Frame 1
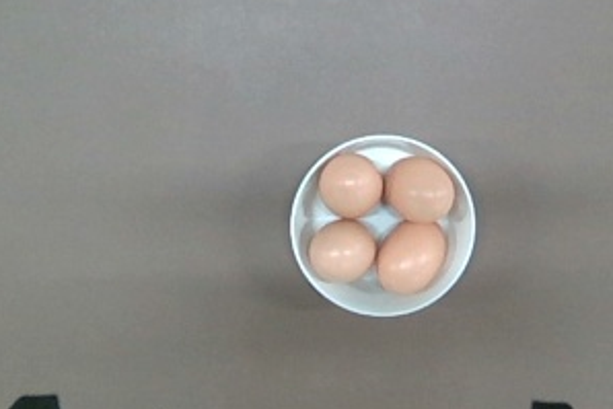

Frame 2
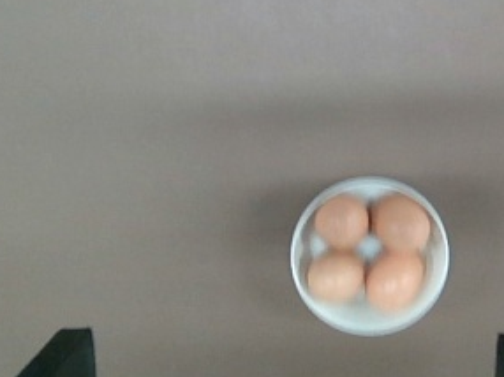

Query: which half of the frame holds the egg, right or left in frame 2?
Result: Right.
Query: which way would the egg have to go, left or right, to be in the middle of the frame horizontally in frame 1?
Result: Left.
